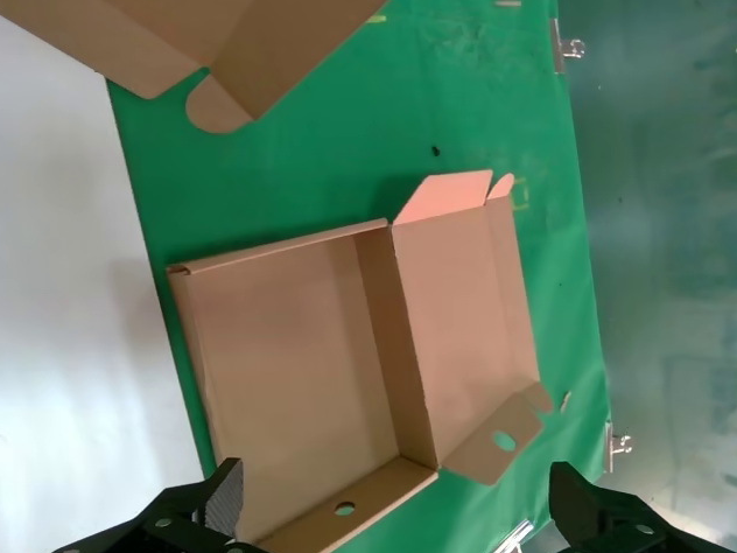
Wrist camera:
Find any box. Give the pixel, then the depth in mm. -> (297, 359), 363 mm
